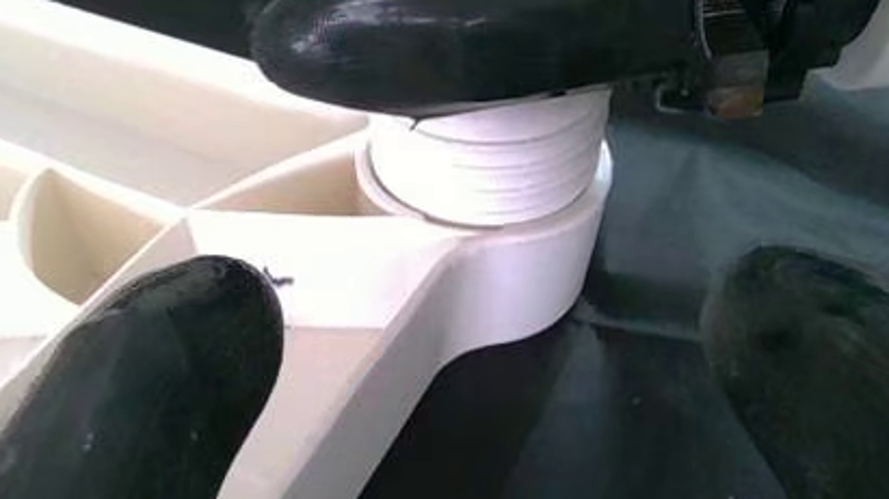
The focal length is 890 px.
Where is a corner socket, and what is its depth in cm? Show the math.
Position in the image: (481, 199)
Opposite edges: (360, 180), (599, 153)
Span in the image = sqrt((599 - 360)^2 + (180 - 153)^2) = 241 px
Physical span ≈ 4.9 cm
Depth = focal length * physical span / span in the image = 890 * 4.9 / 241 = 18.1 cm
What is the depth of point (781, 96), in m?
0.153
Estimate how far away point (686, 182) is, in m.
0.265
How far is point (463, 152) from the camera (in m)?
0.166
